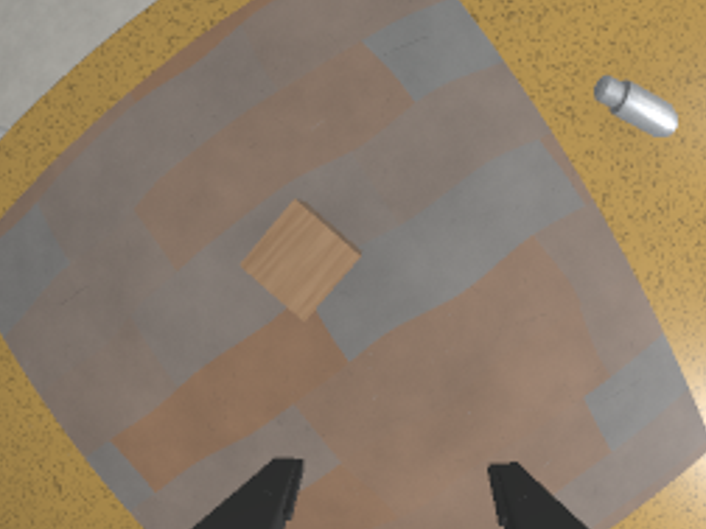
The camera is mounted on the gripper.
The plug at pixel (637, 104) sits 0.22 m from the camera.
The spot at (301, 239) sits 0.22 m from the camera.
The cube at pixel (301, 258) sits 0.22 m from the camera.
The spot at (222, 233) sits 0.26 m from the camera.
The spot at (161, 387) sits 0.27 m from the camera.
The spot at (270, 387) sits 0.27 m from the camera.
